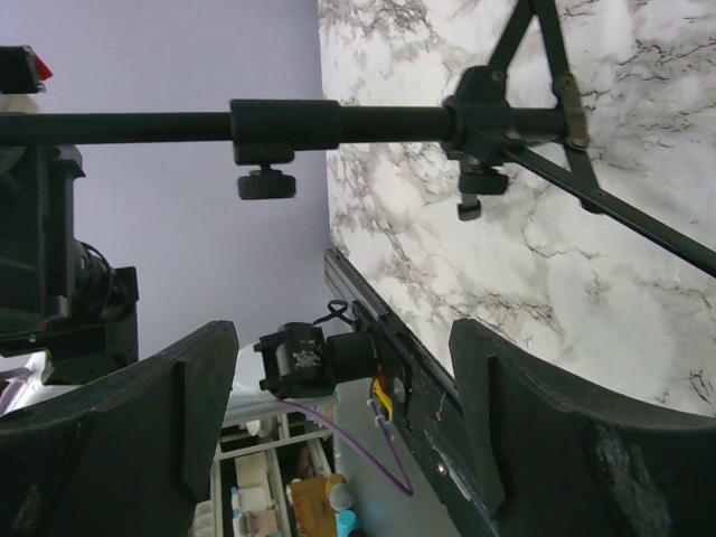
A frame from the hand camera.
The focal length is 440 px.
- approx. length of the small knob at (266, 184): 0.8 in
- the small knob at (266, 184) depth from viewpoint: 6.2 in
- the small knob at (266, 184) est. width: 0.4 in
